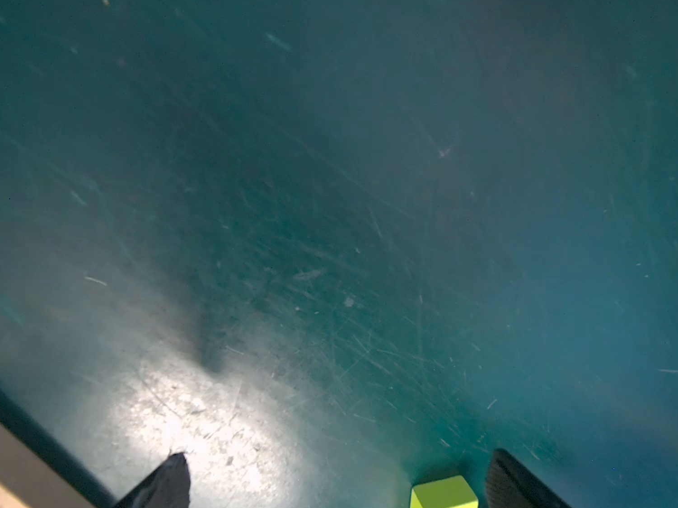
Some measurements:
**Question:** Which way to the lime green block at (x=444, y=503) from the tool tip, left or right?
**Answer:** Right.

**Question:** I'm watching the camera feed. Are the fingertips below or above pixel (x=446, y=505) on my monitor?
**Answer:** The fingertips appear above pixel (x=446, y=505) in the frame.

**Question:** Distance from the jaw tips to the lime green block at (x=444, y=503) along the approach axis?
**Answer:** Around 1 inch.

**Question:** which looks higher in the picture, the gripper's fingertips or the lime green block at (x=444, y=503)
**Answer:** In the picture, the gripper's fingertips appear higher than the lime green block at (x=444, y=503).

